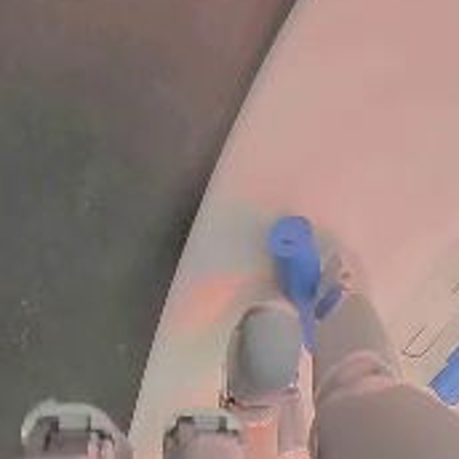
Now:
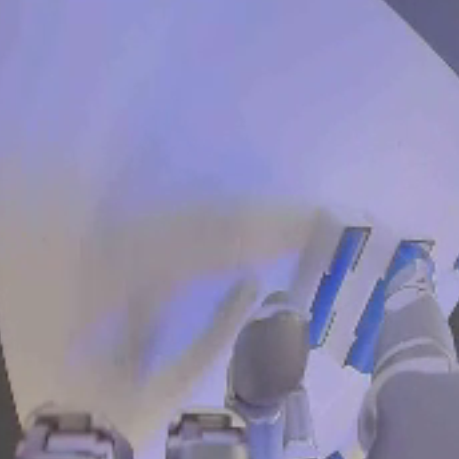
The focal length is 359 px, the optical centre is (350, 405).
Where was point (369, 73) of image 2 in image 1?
out of view
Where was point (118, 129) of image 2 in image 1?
[382, 90]
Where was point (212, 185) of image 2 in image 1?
[412, 174]
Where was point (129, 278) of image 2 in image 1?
[330, 207]
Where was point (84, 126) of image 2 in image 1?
[364, 70]
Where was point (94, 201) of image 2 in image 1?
[342, 129]
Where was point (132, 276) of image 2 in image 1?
[333, 207]
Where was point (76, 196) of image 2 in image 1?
[333, 116]
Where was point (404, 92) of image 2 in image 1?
out of view
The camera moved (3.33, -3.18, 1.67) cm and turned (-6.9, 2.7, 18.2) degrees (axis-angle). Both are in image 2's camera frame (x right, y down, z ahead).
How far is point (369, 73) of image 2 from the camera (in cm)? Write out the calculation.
Match in image 1: out of view, so can't triangulate
Depth by eye: about 10.6 cm
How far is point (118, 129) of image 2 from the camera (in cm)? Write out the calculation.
Match in image 1: (382, 90)
Lens distortion: too large to triangulate
Depth by eye: about 6.3 cm
